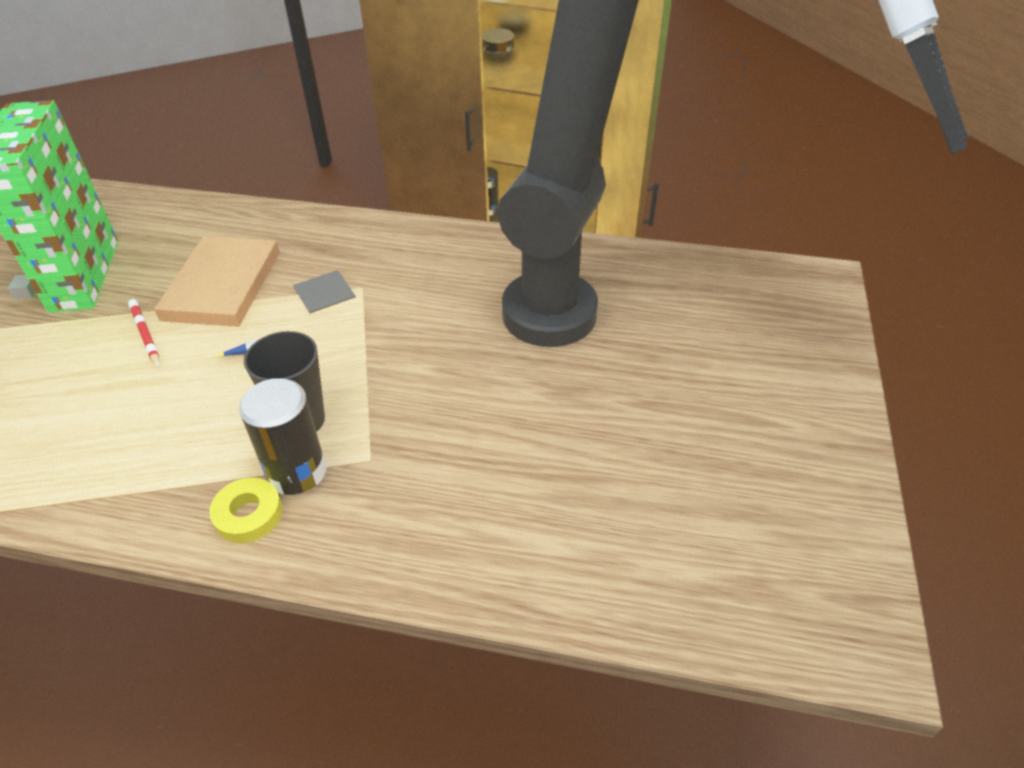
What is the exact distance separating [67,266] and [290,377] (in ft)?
1.42

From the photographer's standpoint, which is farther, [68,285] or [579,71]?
[68,285]

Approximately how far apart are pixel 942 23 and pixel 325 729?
3.08 meters

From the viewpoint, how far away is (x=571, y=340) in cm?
99.0

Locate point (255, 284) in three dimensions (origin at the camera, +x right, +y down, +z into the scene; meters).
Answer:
(-0.359, -0.139, 1.068)

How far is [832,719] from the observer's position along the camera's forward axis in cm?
138.2

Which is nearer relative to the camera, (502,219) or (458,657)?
(502,219)

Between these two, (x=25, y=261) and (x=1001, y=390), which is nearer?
(x=25, y=261)

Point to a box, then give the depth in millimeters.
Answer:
(51, 208), 973 millimeters

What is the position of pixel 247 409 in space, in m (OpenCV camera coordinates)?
(-0.263, 0.025, 0.759)

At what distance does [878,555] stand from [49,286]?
3.513ft

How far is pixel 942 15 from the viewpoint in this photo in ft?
9.16

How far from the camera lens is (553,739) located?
4.477 feet

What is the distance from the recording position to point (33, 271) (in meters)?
1.01

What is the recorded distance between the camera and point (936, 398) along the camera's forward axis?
192.5 centimetres

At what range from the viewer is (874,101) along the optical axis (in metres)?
3.04

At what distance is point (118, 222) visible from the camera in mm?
1210

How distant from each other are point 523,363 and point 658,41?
75.9 cm
